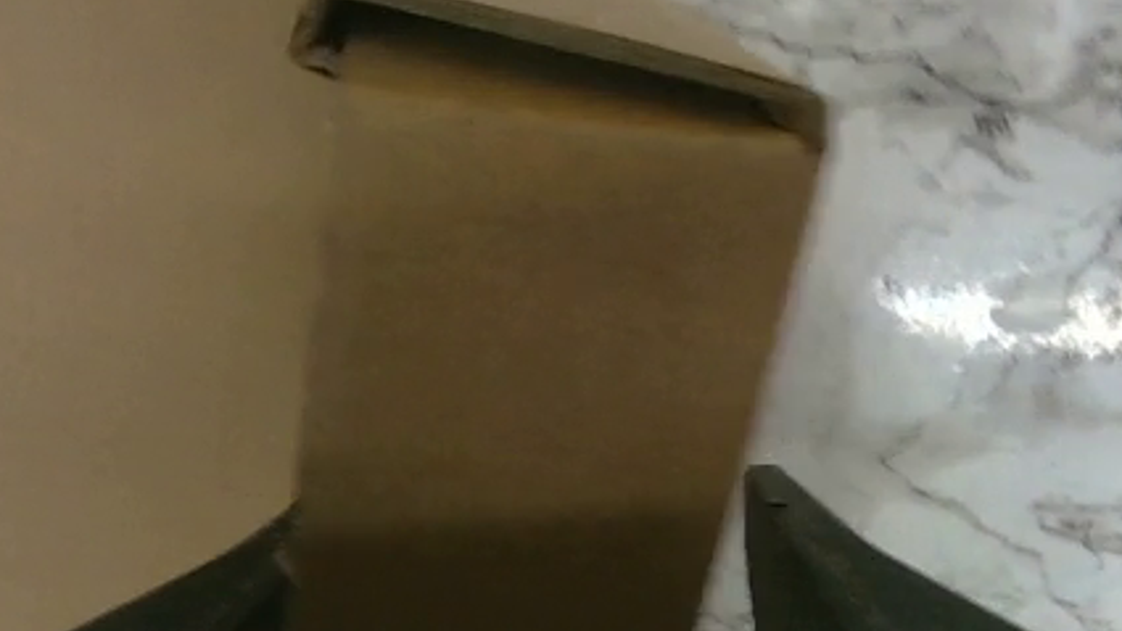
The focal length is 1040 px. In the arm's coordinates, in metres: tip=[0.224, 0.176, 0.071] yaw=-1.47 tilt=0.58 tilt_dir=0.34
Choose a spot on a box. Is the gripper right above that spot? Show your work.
Box: pixel (571, 178)
Where the gripper would land: (618, 362)
Gap right in the image ≈ 0.012 m (measured parallel to the ground, though from here the point appears left of the landing spot)
Gap up in the image ≈ 0.051 m
Image right, in the arm's axes = (cos(yaw), sin(yaw)) = (cos(-1.47), sin(-1.47)) = (0.101, -0.995)
Image up, in the arm's axes = (-sin(yaw), cos(yaw)) = (0.995, 0.101)
Move = gap right · image right + gap up · image up = 0.012 · (0.101, -0.995) + 0.051 · (0.995, 0.101) = (0.052, -0.007) m
Goal = tip + move = (0.224, 0.176) + (0.052, -0.007) = (0.276, 0.169) m
Distance to move = √(0.052² + (-0.007)²) = 0.052 m
Lined up (within 0.02 m)? 0.052 ≥ 0.02, so no
